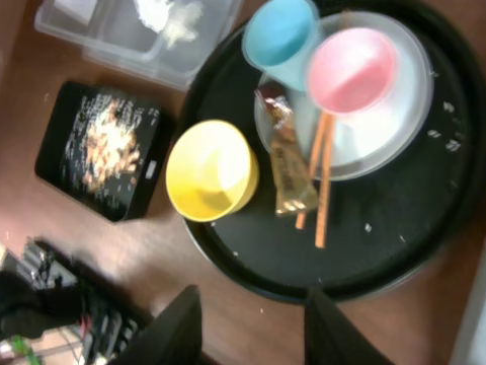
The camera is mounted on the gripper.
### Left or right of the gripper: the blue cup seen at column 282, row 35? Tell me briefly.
Right for the blue cup seen at column 282, row 35.

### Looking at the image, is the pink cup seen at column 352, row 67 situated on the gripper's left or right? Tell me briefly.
Confirmed: right.

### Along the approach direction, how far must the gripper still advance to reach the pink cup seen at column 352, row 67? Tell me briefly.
0.228 metres more.

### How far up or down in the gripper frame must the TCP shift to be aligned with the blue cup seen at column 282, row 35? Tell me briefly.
It's 0.067 metres up.

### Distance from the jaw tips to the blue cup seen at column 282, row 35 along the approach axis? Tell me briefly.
0.311 metres from the fingertips.

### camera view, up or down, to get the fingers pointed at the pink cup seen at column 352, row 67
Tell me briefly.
The answer is up.

